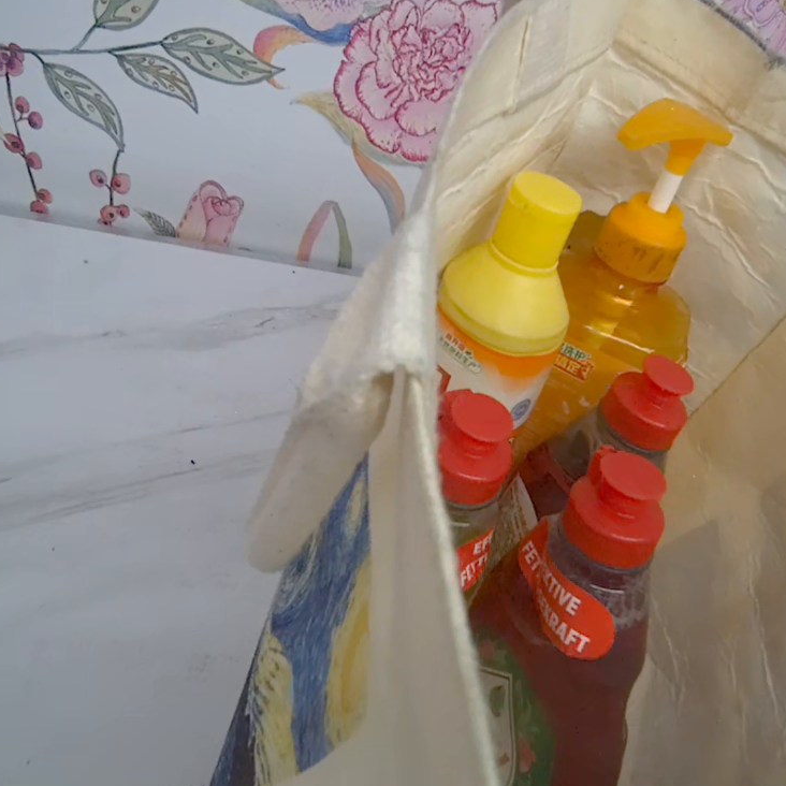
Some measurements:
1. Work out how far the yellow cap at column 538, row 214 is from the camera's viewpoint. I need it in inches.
Roughly 10.2 inches
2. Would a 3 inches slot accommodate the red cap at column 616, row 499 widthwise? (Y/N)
Y
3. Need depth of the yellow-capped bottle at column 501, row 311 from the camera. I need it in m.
Roughly 0.275 meters
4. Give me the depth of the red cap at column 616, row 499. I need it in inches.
Roughly 8.5 inches
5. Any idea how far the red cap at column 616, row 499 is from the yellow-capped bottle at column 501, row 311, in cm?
Roughly 8.9 centimeters
